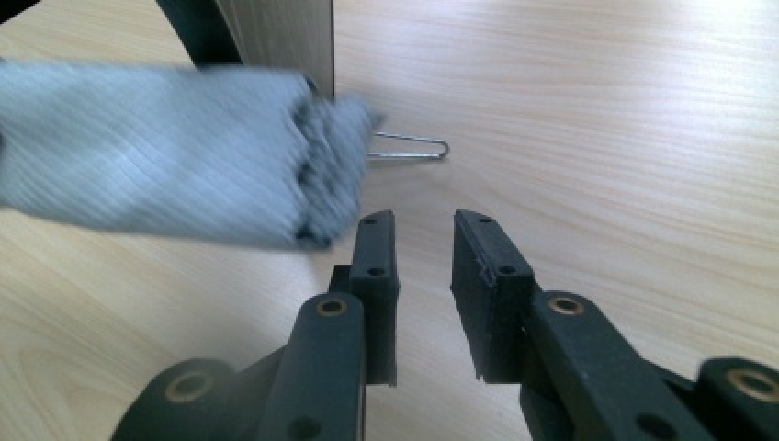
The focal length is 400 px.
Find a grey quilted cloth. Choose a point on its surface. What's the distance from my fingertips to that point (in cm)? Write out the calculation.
Where the fingertips would meet: at (420, 243), depth ≈ 11.2 cm
Grey quilted cloth: at (206, 153), depth ≈ 9.9 cm
Forward = object depth - fingertip depth = 9.9 - 11.2 = -1.3 cm
Right of the fingertips ≈ -5.4 cm
Down from the fingertips ≈ -2.3 cm
Straight-line distance = sqrt(forward^2 + right^2 + down^2) = sqrt((-1.3)^2 + (-5.4)^2 + (-2.3)^2) = 6.0 cm
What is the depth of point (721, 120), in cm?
22.0
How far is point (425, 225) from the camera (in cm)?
21.0
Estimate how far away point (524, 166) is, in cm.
22.3
